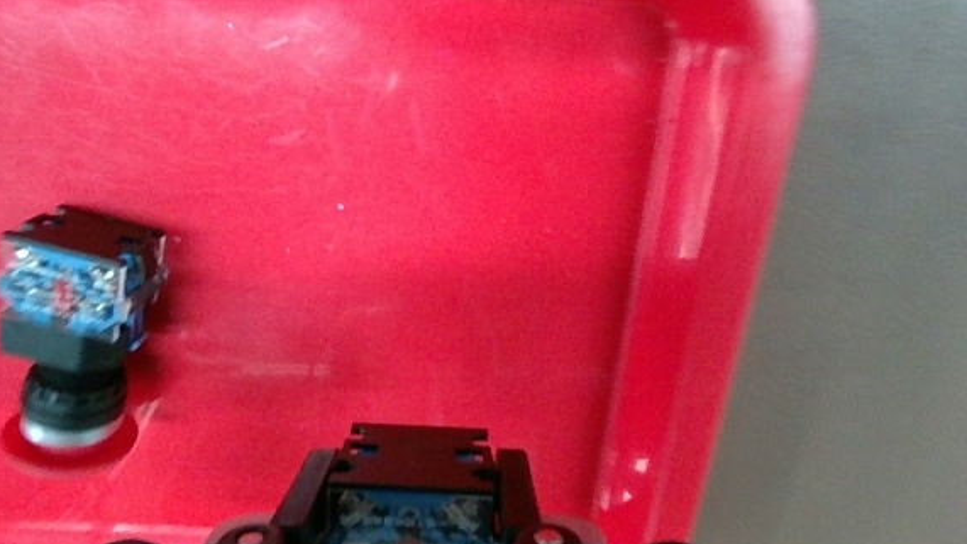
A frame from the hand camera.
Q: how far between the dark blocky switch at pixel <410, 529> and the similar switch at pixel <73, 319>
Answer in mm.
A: They're about 118 millimeters apart.
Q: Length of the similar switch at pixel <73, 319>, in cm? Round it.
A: I'd say 7 centimeters.
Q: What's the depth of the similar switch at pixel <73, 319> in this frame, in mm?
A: It's 183 millimeters away.
